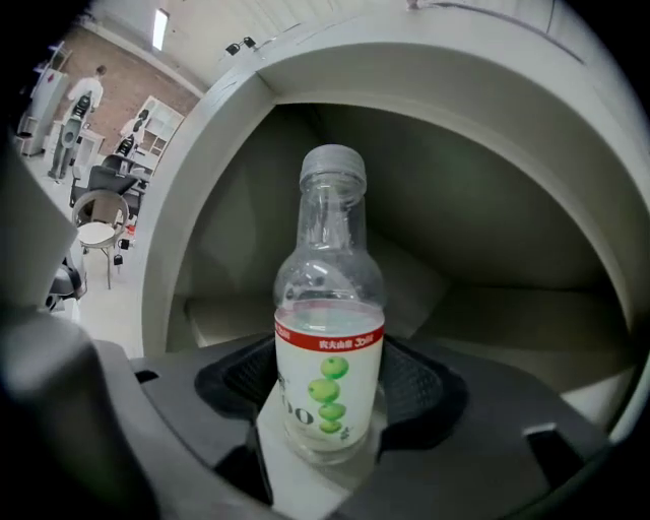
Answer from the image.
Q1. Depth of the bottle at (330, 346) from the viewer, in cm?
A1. 5.8 cm

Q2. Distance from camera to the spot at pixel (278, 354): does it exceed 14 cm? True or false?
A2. false

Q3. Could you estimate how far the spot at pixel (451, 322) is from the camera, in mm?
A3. 219 mm

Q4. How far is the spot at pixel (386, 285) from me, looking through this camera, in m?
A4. 0.380 m

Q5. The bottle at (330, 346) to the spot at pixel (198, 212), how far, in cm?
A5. 11.3 cm

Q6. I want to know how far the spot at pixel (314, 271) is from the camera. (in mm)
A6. 71 mm

